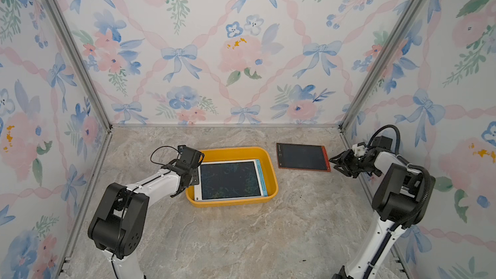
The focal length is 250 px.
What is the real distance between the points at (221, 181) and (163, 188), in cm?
41.7
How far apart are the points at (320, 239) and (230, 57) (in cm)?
76.2
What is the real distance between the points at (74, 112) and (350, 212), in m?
1.150
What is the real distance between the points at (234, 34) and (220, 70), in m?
0.157
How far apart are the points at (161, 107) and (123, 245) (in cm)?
80.7
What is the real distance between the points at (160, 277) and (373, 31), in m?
1.147
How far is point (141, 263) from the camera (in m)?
0.831
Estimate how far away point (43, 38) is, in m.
0.804
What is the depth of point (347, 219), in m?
0.929
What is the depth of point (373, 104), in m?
1.054
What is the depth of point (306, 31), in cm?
91.4
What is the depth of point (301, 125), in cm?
126.5
